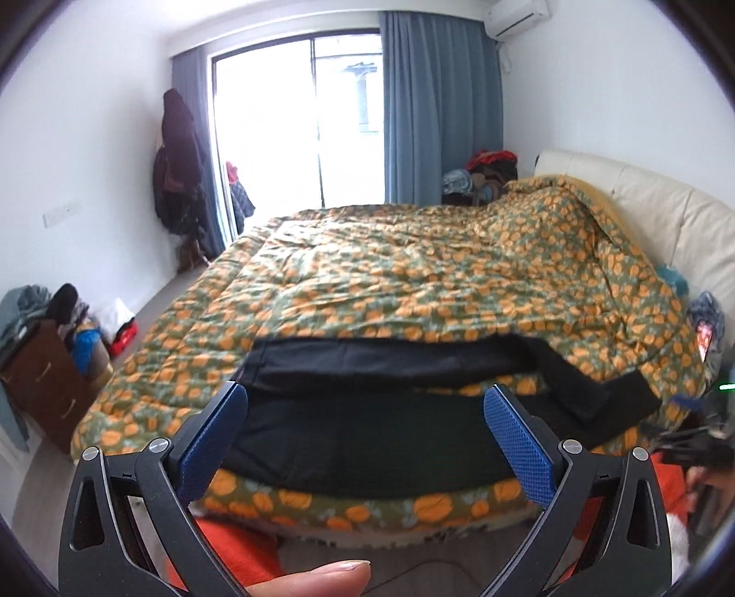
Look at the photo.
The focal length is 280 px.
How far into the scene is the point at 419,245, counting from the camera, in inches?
45.7 inches
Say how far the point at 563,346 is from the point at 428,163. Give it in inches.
77.8 inches
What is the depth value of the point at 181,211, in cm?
185.9 centimetres
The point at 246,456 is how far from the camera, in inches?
14.1 inches
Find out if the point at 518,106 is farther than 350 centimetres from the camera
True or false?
false
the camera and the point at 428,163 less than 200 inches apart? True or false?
true
